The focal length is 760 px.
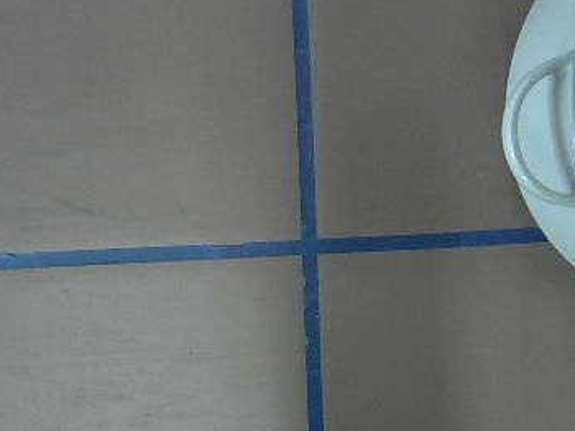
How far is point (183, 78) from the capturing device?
47.9 cm

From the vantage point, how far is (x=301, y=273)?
48.4 cm

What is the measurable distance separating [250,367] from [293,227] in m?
0.094

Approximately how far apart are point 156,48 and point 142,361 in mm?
197

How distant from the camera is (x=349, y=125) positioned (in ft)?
1.589

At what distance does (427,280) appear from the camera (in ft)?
1.601

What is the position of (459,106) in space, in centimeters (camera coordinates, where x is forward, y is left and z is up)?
(48.7, -10.7, 6.8)

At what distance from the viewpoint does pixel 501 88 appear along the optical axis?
48.8cm

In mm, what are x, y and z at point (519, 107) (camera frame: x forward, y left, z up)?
(382, -114, 52)

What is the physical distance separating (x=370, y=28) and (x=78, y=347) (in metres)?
0.273

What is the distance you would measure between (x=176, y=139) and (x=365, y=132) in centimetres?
11.9

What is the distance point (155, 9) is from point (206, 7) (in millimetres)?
31

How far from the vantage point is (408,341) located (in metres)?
0.488

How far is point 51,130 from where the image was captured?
0.476 m

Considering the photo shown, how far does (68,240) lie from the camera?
0.478 meters

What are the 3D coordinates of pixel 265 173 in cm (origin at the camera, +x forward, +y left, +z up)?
(48.3, 1.4, 2.6)

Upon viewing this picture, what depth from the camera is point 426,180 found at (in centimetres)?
48.7

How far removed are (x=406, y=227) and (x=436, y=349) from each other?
0.081 metres
